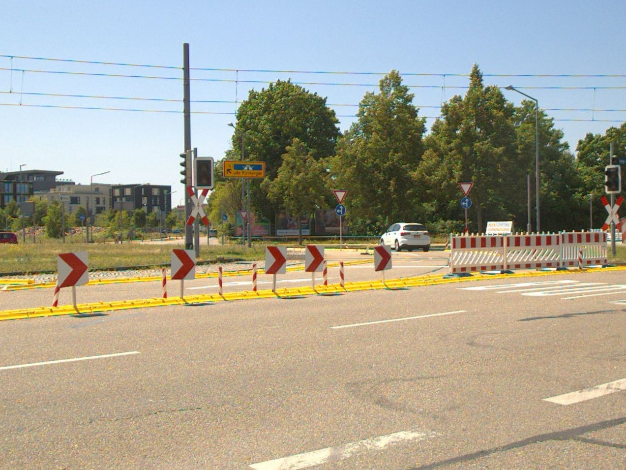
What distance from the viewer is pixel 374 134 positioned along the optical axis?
6069 cm

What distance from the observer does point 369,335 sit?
1004 centimetres

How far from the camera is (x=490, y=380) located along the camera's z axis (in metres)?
7.41

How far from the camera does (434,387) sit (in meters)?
7.15

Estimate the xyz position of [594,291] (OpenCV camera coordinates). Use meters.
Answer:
(5.80, 1.11, 16.11)

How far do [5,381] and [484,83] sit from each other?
54276 mm

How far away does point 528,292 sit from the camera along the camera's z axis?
1596 centimetres

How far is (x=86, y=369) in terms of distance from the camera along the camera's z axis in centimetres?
792

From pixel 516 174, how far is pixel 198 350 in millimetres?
48414

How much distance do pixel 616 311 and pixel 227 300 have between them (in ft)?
21.8

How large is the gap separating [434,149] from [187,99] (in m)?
28.7

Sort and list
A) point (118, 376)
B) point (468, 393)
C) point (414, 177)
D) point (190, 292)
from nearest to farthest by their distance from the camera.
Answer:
point (468, 393)
point (118, 376)
point (190, 292)
point (414, 177)

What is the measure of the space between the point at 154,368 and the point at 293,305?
5.58 metres

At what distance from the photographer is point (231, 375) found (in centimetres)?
767

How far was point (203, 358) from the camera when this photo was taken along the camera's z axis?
28.1 ft

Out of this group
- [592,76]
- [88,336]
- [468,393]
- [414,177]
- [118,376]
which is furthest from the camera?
[414,177]

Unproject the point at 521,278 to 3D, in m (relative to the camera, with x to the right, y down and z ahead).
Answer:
(5.12, 1.01, 19.23)

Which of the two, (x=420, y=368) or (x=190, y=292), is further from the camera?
(x=190, y=292)

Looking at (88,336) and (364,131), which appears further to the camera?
(364,131)

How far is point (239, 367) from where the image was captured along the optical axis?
8.06 metres

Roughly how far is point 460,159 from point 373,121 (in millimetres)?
10308

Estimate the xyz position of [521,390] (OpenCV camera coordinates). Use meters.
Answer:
(1.86, 1.32, 7.03)

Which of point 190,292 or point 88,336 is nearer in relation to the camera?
point 88,336
